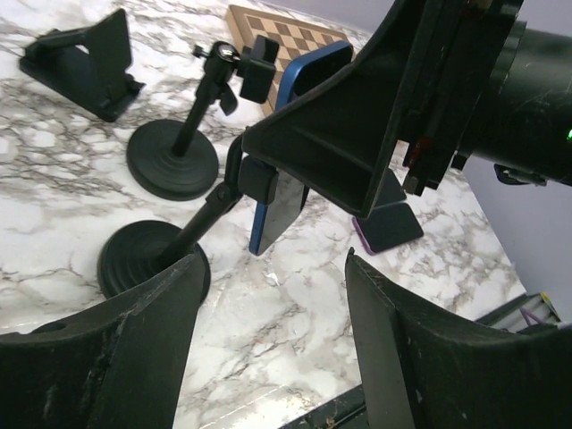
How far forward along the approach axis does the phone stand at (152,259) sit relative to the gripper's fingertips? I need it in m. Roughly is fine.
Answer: 0.12 m
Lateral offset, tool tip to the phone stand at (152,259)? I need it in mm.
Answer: 134 mm left
